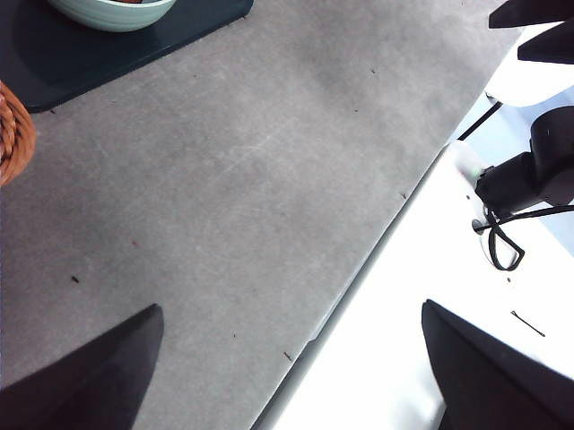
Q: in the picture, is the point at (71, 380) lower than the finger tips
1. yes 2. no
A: 1. yes
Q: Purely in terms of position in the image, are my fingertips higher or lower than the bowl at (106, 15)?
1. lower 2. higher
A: 1. lower
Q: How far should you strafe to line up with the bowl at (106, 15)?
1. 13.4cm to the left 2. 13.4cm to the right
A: 1. 13.4cm to the left
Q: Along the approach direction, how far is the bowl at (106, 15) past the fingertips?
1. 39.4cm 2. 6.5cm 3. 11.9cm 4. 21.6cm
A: 4. 21.6cm
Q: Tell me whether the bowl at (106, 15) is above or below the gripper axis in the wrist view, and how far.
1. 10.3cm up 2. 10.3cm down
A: 1. 10.3cm up
